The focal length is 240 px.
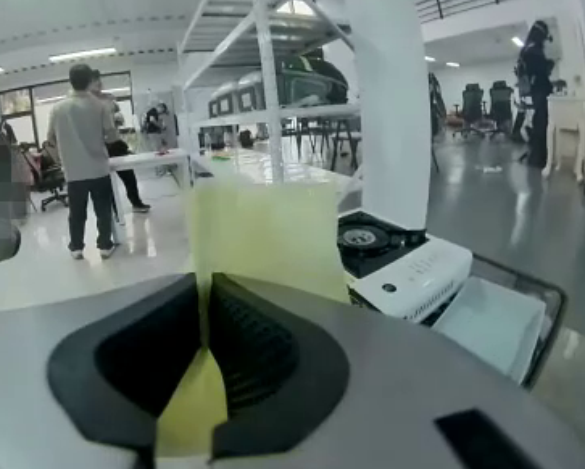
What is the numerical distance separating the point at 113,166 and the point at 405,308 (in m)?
2.192

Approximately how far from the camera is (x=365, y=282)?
45.5 centimetres

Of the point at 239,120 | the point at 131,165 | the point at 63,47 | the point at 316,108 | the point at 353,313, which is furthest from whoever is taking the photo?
the point at 63,47

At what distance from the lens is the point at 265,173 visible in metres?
1.672

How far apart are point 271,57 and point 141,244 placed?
6.455ft

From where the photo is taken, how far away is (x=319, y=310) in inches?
3.57

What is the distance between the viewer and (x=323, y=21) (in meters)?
0.895

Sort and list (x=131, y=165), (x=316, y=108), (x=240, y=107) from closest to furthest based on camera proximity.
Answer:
(x=316, y=108) < (x=240, y=107) < (x=131, y=165)

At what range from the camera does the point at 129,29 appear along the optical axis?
7.846 feet

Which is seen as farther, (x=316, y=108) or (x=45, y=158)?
(x=45, y=158)

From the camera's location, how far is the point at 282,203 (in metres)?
0.120

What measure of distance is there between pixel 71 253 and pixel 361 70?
2.524 metres

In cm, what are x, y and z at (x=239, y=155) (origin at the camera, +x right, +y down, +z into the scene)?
(-49.9, -76.3, 227.4)

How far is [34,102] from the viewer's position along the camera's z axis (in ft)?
7.935

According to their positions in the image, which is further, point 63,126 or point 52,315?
point 63,126

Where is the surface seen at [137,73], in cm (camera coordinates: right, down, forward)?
(-278.3, -295.1, 321.7)

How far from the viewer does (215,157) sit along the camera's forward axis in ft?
7.387

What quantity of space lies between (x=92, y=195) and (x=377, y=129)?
2.009m

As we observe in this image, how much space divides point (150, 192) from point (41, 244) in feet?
5.897

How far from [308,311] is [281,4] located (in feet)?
6.478

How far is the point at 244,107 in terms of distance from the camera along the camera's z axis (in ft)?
4.395

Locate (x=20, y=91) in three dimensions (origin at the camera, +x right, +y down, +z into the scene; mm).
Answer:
(-5098, -2433, 2145)

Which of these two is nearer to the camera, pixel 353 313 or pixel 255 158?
pixel 353 313
